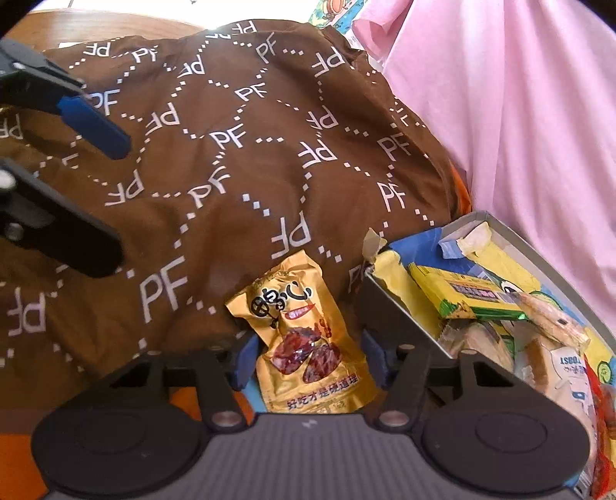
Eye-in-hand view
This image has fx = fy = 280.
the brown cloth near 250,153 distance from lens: 20.6 cm
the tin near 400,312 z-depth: 15.7 cm
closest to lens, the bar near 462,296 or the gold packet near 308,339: the gold packet
